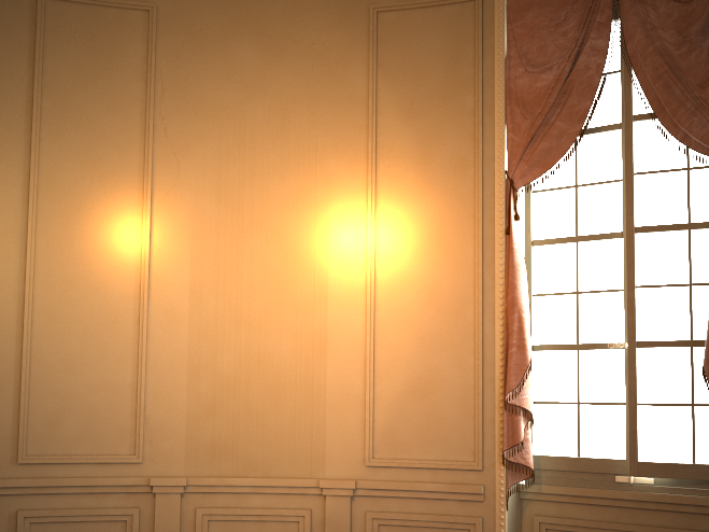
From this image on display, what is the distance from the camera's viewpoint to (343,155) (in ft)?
19.3

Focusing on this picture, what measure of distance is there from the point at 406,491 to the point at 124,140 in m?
2.71

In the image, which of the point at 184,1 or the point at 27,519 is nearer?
the point at 27,519

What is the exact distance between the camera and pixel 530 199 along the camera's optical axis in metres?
5.73

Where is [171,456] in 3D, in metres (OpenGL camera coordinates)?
(-1.09, -1.13, -5.64)

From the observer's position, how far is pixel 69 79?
228 inches

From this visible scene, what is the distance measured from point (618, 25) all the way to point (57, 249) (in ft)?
11.5

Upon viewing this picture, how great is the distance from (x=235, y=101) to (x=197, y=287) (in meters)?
1.18

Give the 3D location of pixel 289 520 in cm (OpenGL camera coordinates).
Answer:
(-38, -151, -560)

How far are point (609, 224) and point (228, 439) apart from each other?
256 cm

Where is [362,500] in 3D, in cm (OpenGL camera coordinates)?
(4, -138, -558)

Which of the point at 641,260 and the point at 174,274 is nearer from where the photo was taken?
the point at 641,260

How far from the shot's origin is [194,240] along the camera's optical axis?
583cm

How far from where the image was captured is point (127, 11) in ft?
19.5

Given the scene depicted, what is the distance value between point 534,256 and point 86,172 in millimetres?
2727

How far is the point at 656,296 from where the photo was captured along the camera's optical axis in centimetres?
513

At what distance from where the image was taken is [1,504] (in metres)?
5.34

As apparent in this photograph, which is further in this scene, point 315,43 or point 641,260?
point 315,43

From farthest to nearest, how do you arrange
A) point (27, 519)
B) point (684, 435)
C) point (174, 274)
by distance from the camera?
point (174, 274) > point (27, 519) > point (684, 435)

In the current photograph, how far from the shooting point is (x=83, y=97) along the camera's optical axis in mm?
5796

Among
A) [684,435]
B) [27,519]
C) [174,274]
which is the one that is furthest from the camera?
[174,274]

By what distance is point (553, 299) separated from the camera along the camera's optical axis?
558 cm

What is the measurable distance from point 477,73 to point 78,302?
2.72 metres
